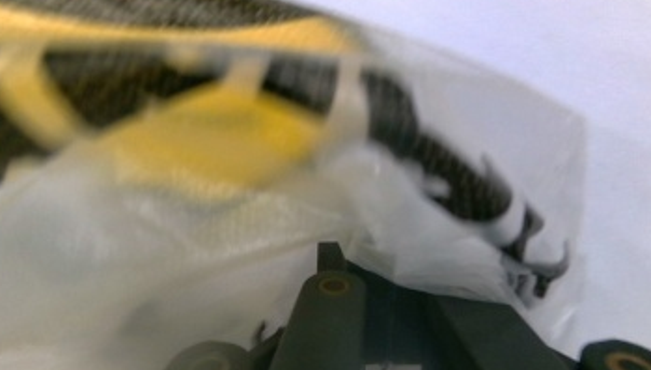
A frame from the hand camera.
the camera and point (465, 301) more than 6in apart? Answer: No.
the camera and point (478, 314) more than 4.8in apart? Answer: No.
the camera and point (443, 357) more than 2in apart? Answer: Yes.
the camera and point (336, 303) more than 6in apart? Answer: No.
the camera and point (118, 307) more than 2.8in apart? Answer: Yes.
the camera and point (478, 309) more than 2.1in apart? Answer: Yes.
